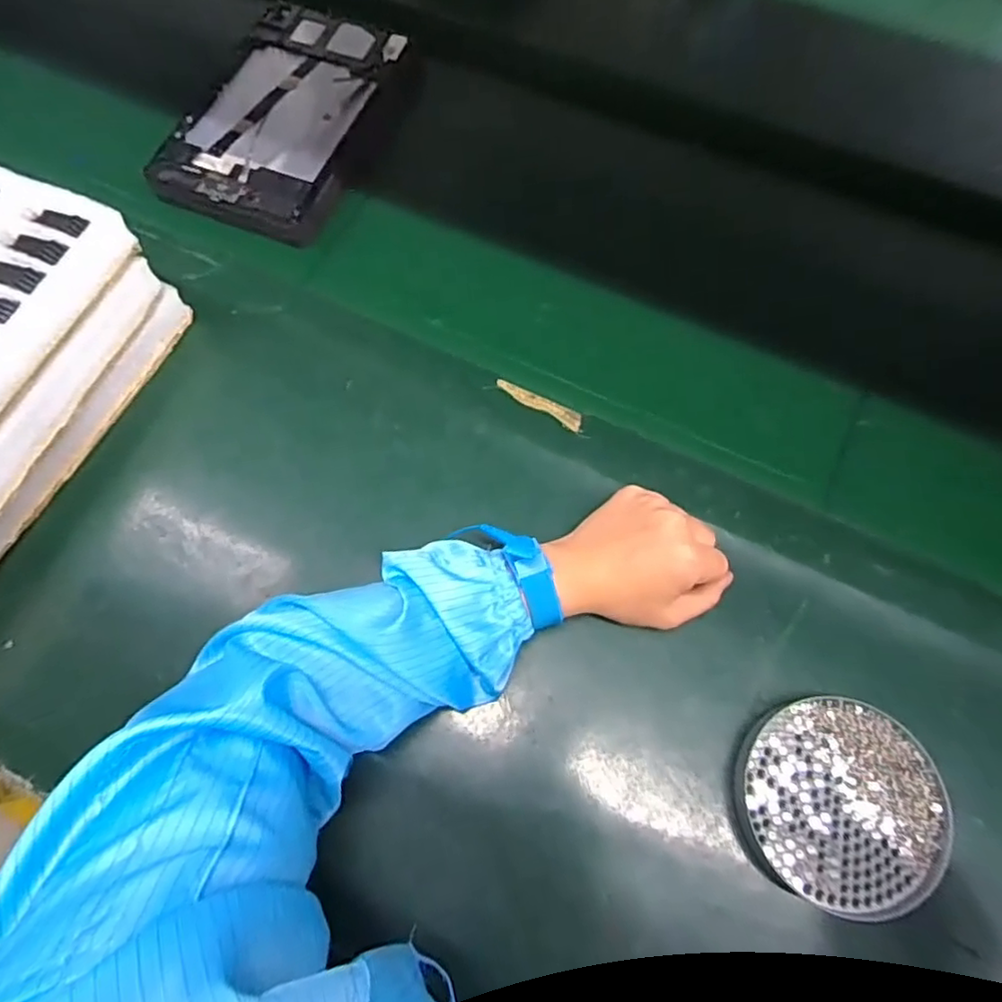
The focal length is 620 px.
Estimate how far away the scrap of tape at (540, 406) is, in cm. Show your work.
Edge pixels: (495, 380), (581, 427)
Actual span ≈ 7.4 cm
Span in pixels = √((581 − 495)² + (427 − 380)²) = 98 px
Distance from the camera = focal length × actual span / span in pixels = 620 × 7.4 / 98 = 46.8 cm
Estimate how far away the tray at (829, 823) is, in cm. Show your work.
Edge pixels: (842, 696), (842, 918)
Actual span ≈ 13.1 cm
Span in pixels = 918 − 696 = 222 px
Distance from the camera = focal length × actual span / span in pixels = 620 × 13.1 / 222 = 36.6 cm
